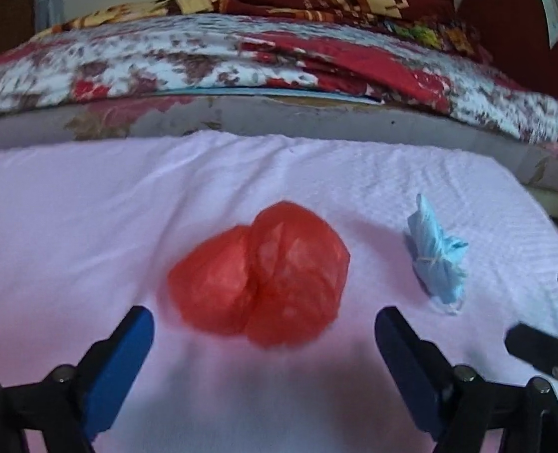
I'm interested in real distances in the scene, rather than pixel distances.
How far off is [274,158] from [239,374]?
0.704 ft

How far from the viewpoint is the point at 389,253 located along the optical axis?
8.88 inches

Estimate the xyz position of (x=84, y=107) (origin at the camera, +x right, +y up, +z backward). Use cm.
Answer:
(-25.7, 16.0, -32.8)

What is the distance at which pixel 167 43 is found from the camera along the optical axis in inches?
12.99

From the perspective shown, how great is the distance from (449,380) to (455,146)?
0.473 meters

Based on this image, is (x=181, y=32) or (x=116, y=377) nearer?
(x=116, y=377)

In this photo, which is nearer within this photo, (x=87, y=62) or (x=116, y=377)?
(x=116, y=377)

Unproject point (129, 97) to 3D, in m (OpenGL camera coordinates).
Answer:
(-0.189, 0.167, -0.336)

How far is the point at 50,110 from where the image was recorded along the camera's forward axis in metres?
0.315

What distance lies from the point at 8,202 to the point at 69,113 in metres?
0.175

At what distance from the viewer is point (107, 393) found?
2.72 inches

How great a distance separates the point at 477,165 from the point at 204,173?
362mm

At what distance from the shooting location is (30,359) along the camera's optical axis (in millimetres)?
124

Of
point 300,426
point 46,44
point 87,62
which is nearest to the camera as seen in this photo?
point 300,426

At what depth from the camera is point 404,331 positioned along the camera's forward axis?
95 mm

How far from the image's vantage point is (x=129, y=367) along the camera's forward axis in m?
0.086

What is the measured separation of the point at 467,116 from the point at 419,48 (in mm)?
626

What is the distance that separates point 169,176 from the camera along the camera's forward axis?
266mm

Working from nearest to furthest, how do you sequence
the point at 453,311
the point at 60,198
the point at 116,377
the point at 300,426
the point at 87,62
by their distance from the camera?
the point at 116,377 → the point at 300,426 → the point at 453,311 → the point at 60,198 → the point at 87,62

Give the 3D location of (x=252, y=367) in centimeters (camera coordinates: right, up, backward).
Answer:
(-1.3, -7.6, -15.2)

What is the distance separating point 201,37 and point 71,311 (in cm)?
34.7

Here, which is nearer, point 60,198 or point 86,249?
point 86,249

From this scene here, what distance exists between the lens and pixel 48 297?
0.516ft
